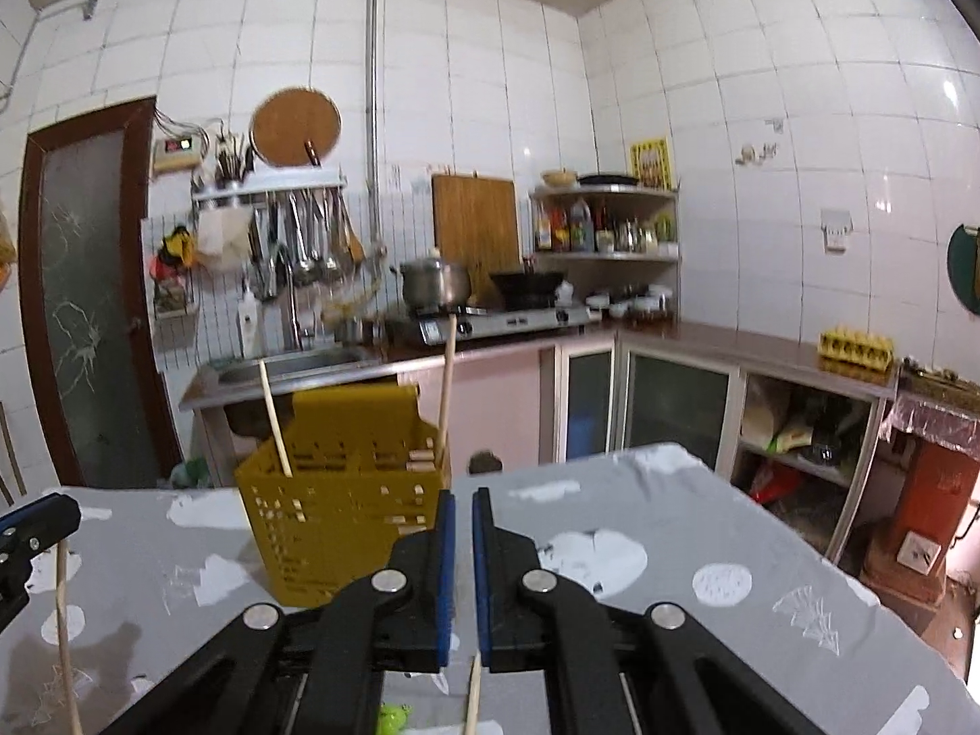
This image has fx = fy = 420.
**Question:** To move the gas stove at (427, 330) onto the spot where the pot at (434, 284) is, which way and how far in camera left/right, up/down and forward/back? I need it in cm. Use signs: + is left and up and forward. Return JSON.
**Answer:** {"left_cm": -1.4, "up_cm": 17.1, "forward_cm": 10.6}

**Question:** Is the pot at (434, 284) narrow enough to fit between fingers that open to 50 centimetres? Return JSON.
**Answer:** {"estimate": true}

